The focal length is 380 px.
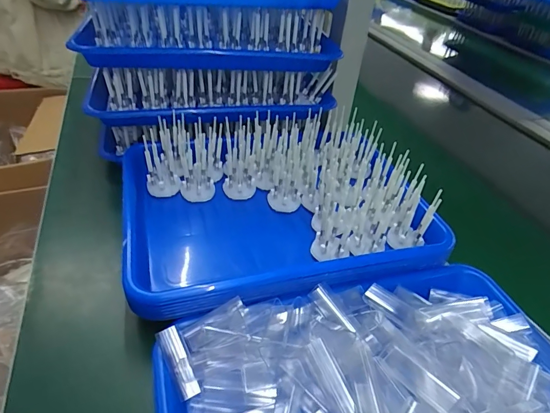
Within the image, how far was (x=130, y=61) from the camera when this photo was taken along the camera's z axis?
0.44 m

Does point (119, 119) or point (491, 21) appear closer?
point (119, 119)

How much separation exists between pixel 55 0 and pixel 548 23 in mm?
1468

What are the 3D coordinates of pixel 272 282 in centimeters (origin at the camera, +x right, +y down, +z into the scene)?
(-0.3, 6.8, 34.2)

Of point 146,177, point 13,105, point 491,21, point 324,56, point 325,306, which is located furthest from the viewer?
point 491,21

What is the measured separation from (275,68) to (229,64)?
6.0 centimetres

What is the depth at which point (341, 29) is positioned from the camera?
1.735 feet

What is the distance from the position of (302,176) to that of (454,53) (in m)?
1.27

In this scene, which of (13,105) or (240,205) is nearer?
(240,205)

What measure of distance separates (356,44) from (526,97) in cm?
96.4

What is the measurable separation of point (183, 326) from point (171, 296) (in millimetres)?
27

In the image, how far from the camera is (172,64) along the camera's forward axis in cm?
45.9

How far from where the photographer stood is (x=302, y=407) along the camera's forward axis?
0.902 feet

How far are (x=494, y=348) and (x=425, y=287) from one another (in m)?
0.09

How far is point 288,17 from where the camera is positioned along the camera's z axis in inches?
18.61

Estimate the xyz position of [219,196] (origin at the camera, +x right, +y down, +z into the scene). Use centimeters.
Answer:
(-6.7, -1.1, 45.8)

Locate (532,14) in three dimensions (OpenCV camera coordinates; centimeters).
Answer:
(79.0, -59.0, 117.3)

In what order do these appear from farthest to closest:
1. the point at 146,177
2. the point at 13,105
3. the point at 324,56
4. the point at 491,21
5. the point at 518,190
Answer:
1. the point at 518,190
2. the point at 491,21
3. the point at 13,105
4. the point at 324,56
5. the point at 146,177

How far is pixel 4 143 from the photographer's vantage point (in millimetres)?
1134

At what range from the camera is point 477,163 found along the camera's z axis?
2392mm

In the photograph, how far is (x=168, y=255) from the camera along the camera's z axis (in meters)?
0.39

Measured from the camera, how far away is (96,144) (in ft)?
1.63
